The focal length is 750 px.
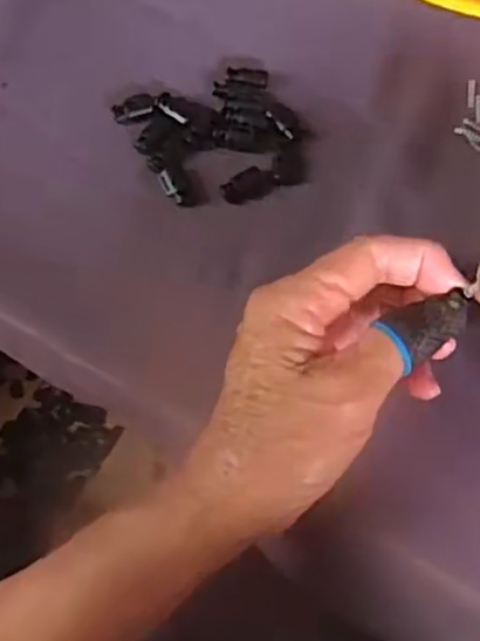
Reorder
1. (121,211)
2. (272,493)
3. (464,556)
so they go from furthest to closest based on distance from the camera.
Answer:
(121,211) → (464,556) → (272,493)

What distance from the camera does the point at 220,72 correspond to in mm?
376

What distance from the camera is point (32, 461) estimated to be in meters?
0.868

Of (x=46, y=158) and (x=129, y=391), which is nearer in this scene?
(x=129, y=391)

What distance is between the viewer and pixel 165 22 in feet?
1.314

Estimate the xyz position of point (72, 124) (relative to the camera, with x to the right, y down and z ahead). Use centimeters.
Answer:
(-8.5, -9.9, 38.2)

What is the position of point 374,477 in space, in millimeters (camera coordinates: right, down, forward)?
(55, 65, 310)

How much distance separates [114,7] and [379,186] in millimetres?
175

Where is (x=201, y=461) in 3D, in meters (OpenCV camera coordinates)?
(-0.013, 0.049, 0.263)

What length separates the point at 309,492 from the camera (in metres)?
0.260

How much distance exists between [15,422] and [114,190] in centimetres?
58.3

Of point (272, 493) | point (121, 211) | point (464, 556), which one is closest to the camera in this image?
point (272, 493)

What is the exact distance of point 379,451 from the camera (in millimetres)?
309

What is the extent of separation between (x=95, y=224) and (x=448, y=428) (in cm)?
18.5

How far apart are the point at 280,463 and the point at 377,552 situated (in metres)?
0.094

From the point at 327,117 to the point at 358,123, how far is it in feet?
0.051

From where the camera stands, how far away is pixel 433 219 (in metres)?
0.348

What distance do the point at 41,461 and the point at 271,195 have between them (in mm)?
607

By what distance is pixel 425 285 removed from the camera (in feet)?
0.921

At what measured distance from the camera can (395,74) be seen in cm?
36.9

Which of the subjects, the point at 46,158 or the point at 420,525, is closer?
the point at 420,525

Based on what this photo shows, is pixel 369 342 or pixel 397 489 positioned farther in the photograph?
pixel 397 489

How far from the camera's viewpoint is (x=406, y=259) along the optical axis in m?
0.277
